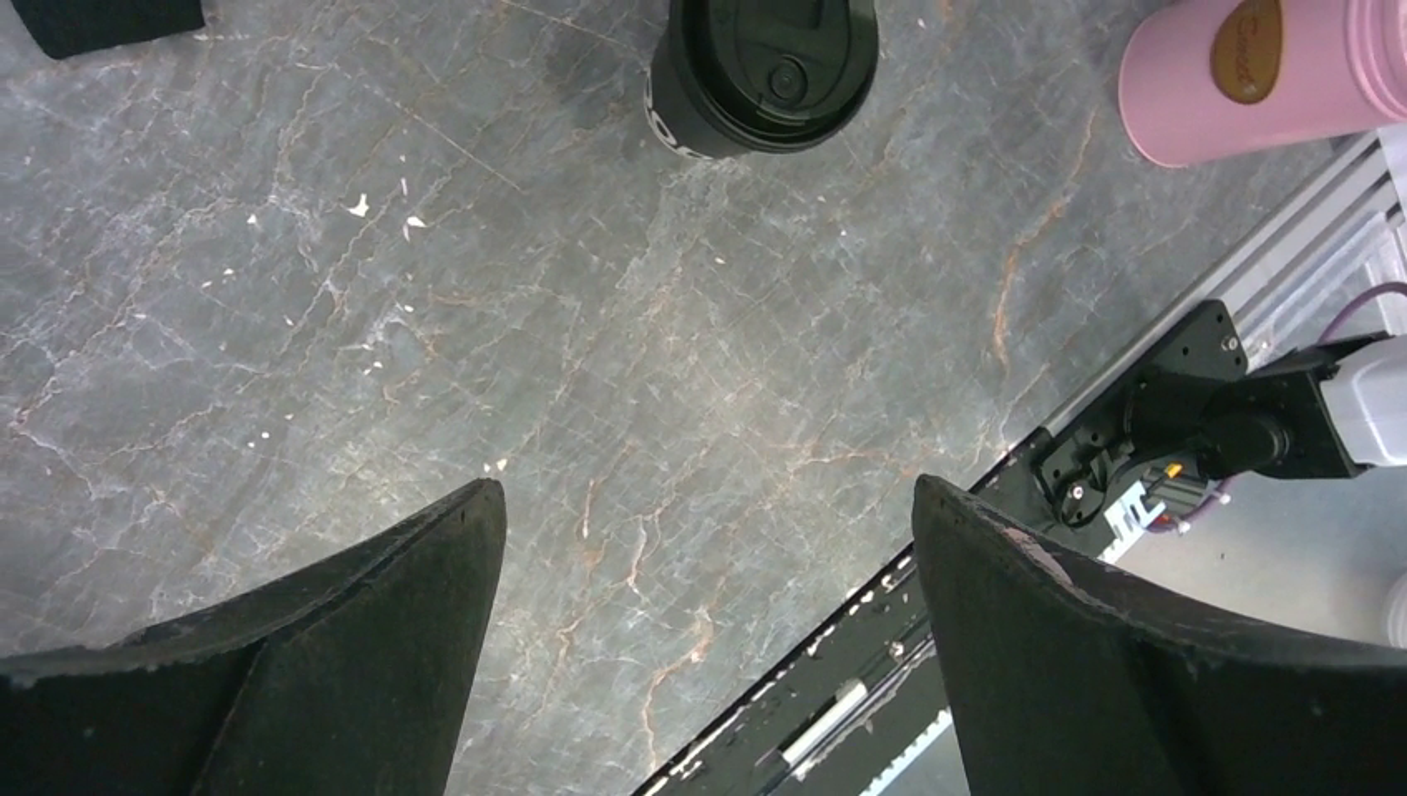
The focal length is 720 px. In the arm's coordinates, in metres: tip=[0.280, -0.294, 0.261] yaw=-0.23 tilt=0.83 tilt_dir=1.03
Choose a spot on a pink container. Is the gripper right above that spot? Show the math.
Pink container: at (1301, 57)
Where the gripper would land: (563, 390)
Offset right in the image ≈ 0.376 m
Offset up in the image ≈ 0.174 m
Image right, in the arm's axes = (cos(yaw), sin(yaw)) = (cos(-0.23), sin(-0.23)) = (0.974, -0.228)
Image up, in the arm's axes = (-sin(yaw), cos(yaw)) = (0.228, 0.974)
Move = offset right × image right + offset up × image up = 0.376 × (0.974, -0.228) + 0.174 × (0.228, 0.974) = (0.406, 0.084) m
Goal = tip + move = (0.280, -0.294) + (0.406, 0.084) = (0.686, -0.210) m
Length of the move = √(0.406² + 0.084²) = 0.415 m
Lined up (within 0.02 m)? 0.415 ≥ 0.02, so no
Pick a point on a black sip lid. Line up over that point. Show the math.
Black sip lid: at (783, 53)
Where the gripper would land: (563, 390)
Offset right in the image ≈ 0.072 m
Offset up in the image ≈ 0.138 m
Image right, in the arm's axes = (cos(yaw), sin(yaw)) = (cos(-0.23), sin(-0.23)) = (0.974, -0.228)
Image up, in the arm's axes = (-sin(yaw), cos(yaw)) = (0.228, 0.974)
Move = offset right × image right + offset up × image up = 0.072 × (0.974, -0.228) + 0.138 × (0.228, 0.974) = (0.102, 0.118) m
Goal = tip + move = (0.280, -0.294) + (0.102, 0.118) = (0.382, -0.176) m
Length of the move = √(0.102² + 0.118²) = 0.156 m
Lined up to begin with (within 0.02 m)? 0.156 ≥ 0.02, so no
